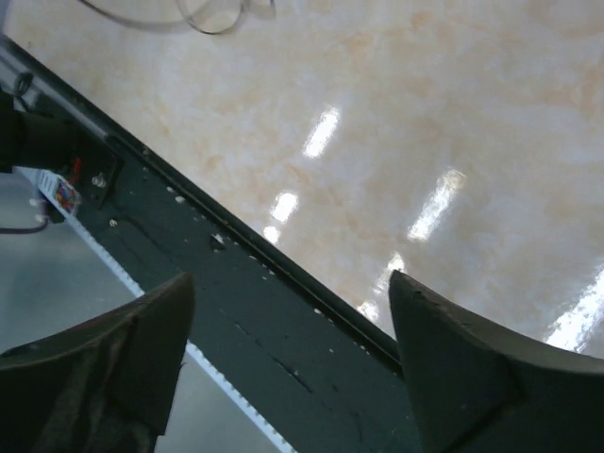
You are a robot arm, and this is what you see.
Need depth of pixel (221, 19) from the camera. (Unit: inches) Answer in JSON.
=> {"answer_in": 13.8}
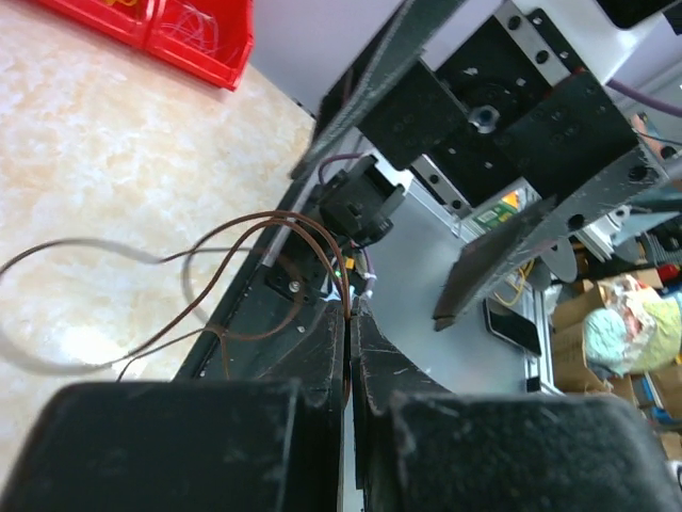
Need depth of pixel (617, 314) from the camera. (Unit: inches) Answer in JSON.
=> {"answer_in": 89.8}
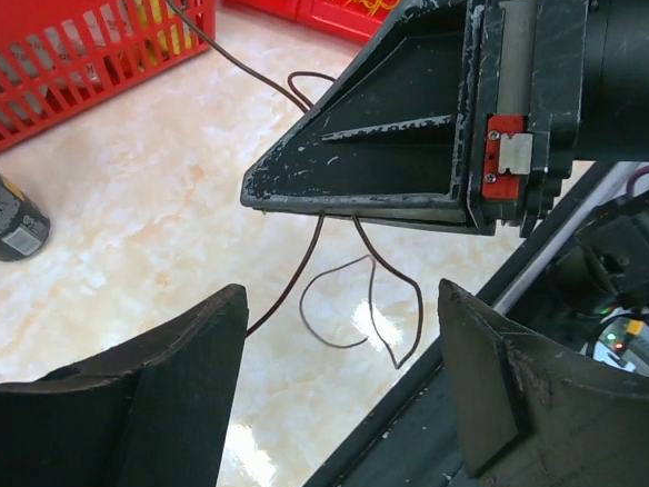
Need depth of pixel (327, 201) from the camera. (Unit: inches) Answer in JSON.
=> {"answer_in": 5.3}
